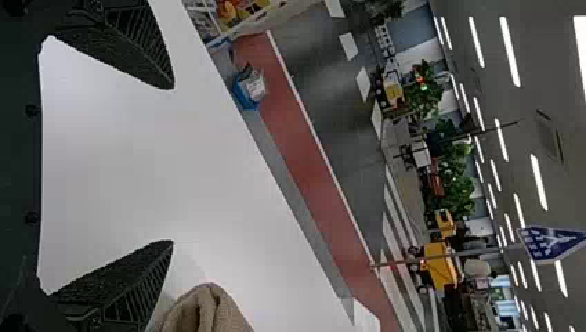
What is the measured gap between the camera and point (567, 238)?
268.7 centimetres

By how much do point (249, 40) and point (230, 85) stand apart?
875mm

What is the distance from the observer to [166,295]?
0.286 metres

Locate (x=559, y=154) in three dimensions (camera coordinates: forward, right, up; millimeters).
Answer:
(4418, 3964, 156)

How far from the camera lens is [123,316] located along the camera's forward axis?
13.0cm

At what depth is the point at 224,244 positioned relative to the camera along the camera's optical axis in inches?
14.73

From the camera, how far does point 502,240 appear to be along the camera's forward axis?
7.264 meters

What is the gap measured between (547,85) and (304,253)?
5160mm

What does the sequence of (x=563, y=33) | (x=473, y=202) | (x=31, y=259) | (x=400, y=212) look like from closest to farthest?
(x=31, y=259), (x=563, y=33), (x=400, y=212), (x=473, y=202)

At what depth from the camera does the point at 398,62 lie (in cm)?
810.9

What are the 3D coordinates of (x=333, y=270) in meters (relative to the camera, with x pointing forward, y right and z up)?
(2.805, 0.380, -0.992)

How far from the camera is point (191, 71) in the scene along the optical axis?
1.360 ft

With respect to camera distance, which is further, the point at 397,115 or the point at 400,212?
the point at 397,115

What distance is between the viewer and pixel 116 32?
126mm

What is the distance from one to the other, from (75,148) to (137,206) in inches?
2.88

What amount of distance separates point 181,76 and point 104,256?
0.790 feet

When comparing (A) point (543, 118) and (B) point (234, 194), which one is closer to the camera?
(B) point (234, 194)
